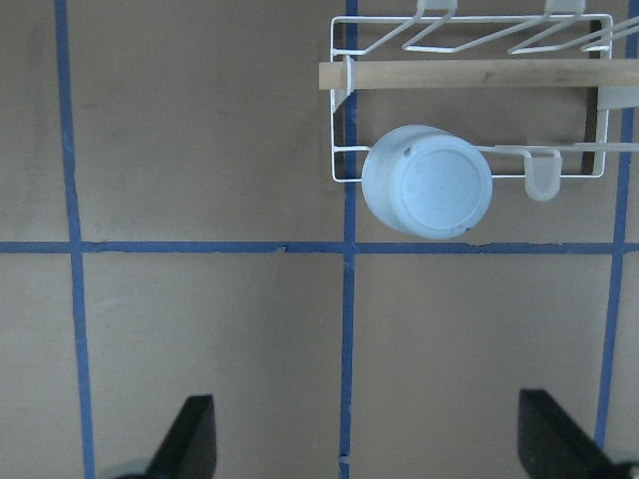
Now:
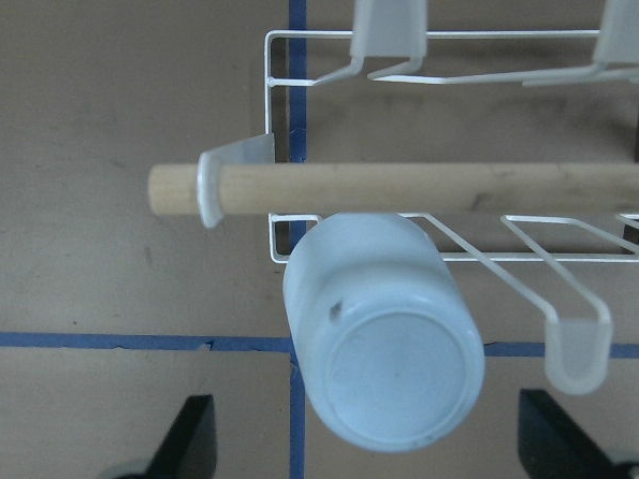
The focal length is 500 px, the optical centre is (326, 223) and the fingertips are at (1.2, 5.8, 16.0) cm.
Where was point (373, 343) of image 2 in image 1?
[428, 169]
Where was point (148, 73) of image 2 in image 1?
[245, 48]
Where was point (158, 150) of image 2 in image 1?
[251, 103]
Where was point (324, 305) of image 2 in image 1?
[399, 153]
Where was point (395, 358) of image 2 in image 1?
[441, 178]
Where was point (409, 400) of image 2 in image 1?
[449, 203]
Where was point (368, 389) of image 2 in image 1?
[426, 197]
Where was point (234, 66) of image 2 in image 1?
[307, 42]
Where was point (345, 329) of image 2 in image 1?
[413, 160]
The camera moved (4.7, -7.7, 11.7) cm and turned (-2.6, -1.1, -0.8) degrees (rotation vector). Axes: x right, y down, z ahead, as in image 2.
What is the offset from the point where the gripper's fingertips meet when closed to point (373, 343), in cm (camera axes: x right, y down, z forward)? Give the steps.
Same point in image 1: (428, 169)
Lens distortion: small
Corrected for the turn = (428, 169) rotated by (2.6, 1.1, 0.8) degrees = (440, 147)
Shift in y = 147 - 343 = -196 px
Pixels from centre = 147 - 223 = -76 px
Depth = (focal length * move down - pixels from centre * move ahead) / shift = (500 * (-7.7) - (-76) * 11.7) / (-196) = (-3850 - (-889.2)) / (-196) = -2960.8 / (-196) = 15.1 cm
Right of the camera = (x - centre x) * depth / focal length = (373 - 326) * 15.1 / 500 = 1.4 cm
Down from the camera = (y - centre y) * depth / focal length = (343 - 223) * 15.1 / 500 = 3.6 cm
Offset = (right, down, depth) - fingertips = (1.4, 3.6, 15.1) - (1.2, 5.8, 16.0) = (0.2, -2.2, -0.9) cm
Between the fingers? no
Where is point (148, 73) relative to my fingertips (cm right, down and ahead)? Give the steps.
Same point in image 1: (245, 48)
Lens distortion: small
Corrected for the turn = (245, 48) rotated by (2.6, 1.1, 0.8) degrees = (256, 22)
Shift in x = 256 - 148 = 108 px
Pixels from centre = 256 - 326 = -70 px
Depth = (focal length * move right - pixels from centre * move ahead) / shift = (500 * 4.7 - (-70) * 11.7) / 108 = (2350 - (-819)) / 108 = 3169 / 108 = 29.3 cm
Right of the camera = (x - centre x) * depth / focal length = (148 - 326) * 29.3 / 500 = -10.4 cm
Down from the camera = (y - centre y) * depth / focal length = (73 - 223) * 29.3 / 500 = -8.8 cm
Offset = (right, down, depth) - fingertips = (-10.4, -8.8, 29.3) - (1.2, 5.8, 16.0) = (-11.6, -14.6, 13.3) cm
Between the fingers? no
